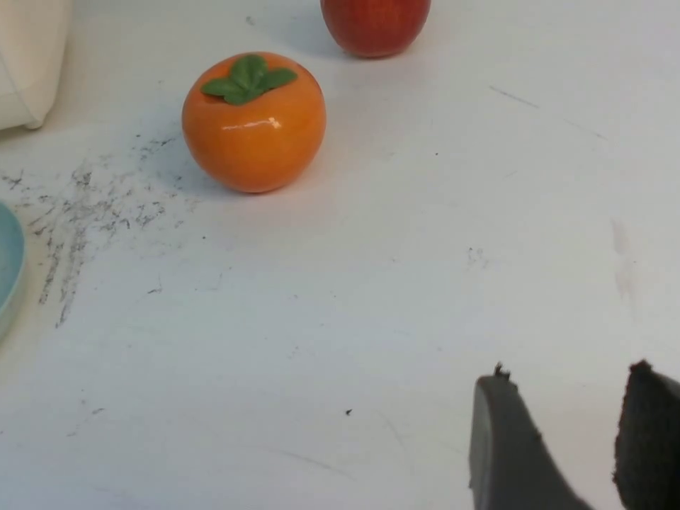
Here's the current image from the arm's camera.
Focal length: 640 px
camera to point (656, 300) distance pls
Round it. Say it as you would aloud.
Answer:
Thirty centimetres.
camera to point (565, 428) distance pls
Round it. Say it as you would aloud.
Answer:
Twenty-six centimetres.
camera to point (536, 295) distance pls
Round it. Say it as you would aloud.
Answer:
Thirty-one centimetres.
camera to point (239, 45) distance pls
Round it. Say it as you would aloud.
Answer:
Fifty-four centimetres.
